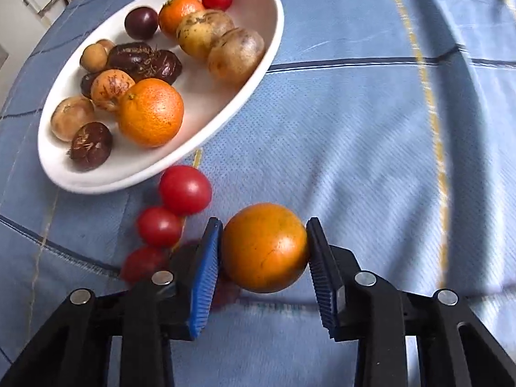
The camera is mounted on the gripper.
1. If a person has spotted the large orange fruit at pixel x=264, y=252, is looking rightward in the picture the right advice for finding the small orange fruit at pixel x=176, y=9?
no
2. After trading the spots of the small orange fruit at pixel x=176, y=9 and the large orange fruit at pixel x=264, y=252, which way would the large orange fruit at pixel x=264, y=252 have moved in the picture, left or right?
left
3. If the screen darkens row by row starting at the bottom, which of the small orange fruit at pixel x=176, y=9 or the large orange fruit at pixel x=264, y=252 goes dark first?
the large orange fruit
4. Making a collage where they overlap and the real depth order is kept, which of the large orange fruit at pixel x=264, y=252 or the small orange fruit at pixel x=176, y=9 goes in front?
the large orange fruit
